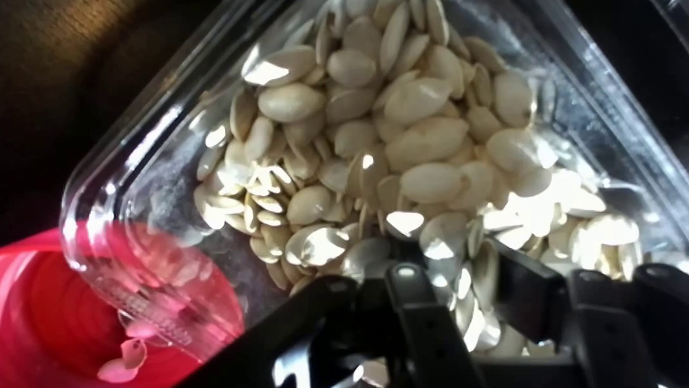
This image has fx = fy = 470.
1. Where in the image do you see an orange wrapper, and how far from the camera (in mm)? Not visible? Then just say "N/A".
N/A
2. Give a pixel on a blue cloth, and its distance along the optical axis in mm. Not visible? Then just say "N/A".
N/A
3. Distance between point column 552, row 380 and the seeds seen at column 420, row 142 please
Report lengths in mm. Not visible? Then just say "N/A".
Looks like 71 millimetres.
